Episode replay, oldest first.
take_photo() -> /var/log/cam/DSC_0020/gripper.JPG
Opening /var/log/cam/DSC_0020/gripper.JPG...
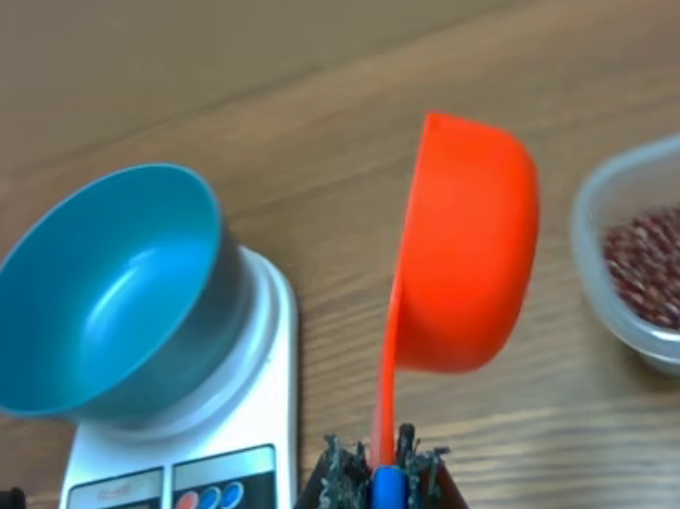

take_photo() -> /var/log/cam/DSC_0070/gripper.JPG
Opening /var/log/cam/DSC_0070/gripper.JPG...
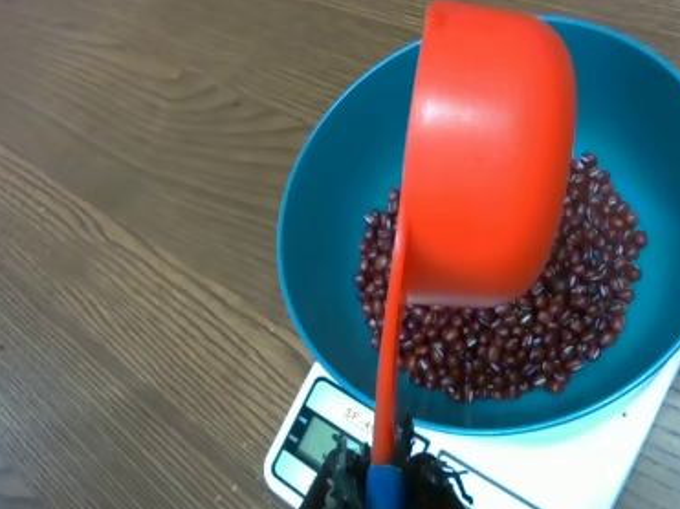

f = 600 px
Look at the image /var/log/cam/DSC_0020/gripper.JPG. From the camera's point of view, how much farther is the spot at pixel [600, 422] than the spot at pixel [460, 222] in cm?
17.4
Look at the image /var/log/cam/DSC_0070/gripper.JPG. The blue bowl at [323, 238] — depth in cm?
26.5
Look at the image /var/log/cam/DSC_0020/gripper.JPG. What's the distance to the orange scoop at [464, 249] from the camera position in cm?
11.7
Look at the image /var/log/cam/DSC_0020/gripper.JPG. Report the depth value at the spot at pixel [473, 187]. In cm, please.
12.0
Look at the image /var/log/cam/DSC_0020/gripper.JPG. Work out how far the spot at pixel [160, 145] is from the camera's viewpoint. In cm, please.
61.1
